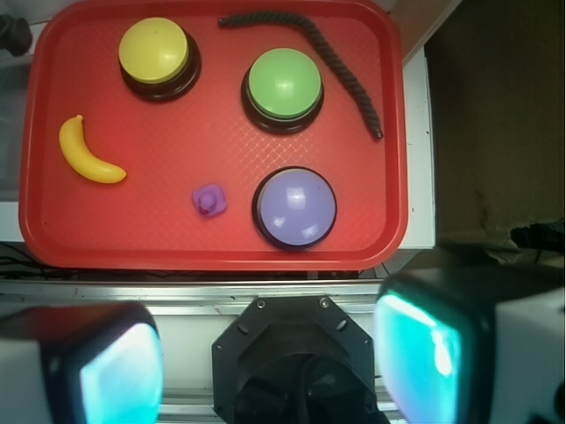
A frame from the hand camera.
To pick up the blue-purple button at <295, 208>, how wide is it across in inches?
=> Around 3.0 in
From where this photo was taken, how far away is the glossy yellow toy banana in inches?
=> Around 11.5 in
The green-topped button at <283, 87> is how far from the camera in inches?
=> Around 11.1 in
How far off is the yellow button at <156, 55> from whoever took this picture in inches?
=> Around 11.0 in
